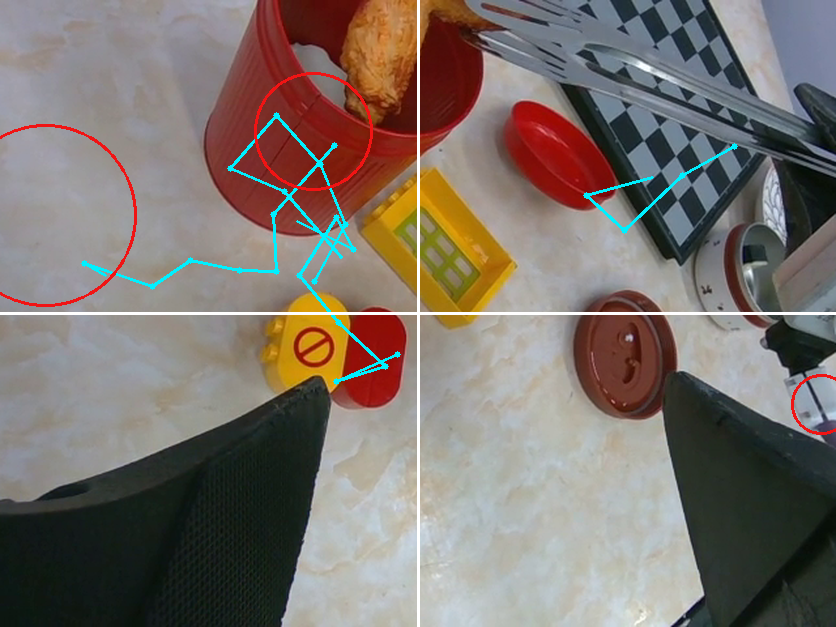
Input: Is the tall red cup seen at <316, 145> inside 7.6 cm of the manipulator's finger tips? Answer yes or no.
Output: No
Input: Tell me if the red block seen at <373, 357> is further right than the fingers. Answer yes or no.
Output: No
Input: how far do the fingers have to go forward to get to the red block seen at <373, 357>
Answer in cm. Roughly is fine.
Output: 12
